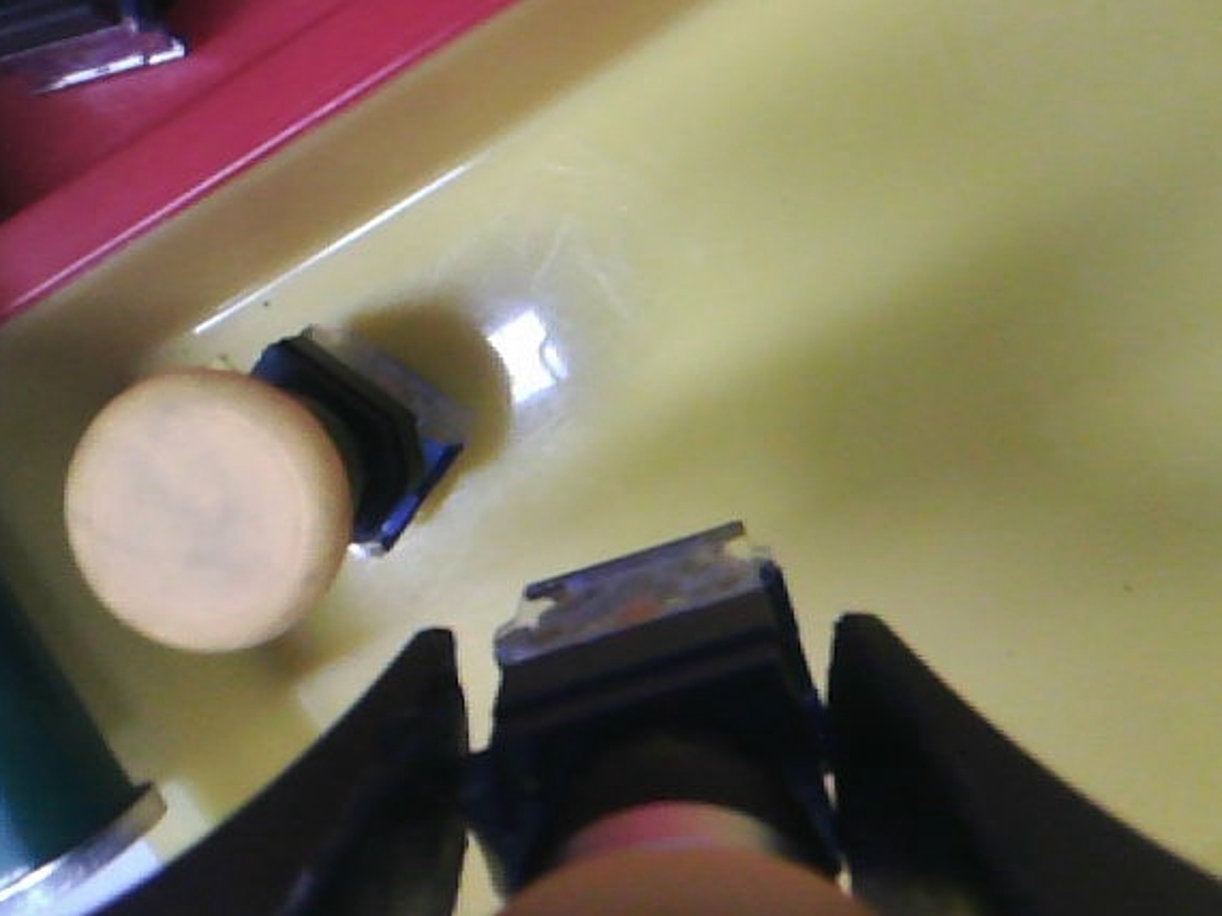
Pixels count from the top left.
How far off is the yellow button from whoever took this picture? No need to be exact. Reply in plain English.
The yellow button appears at a camera distance of 15 cm.
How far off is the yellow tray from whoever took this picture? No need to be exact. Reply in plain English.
The yellow tray appears at a camera distance of 22 cm.
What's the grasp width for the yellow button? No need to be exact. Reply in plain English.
The yellow button is approximately 4 cm in width.
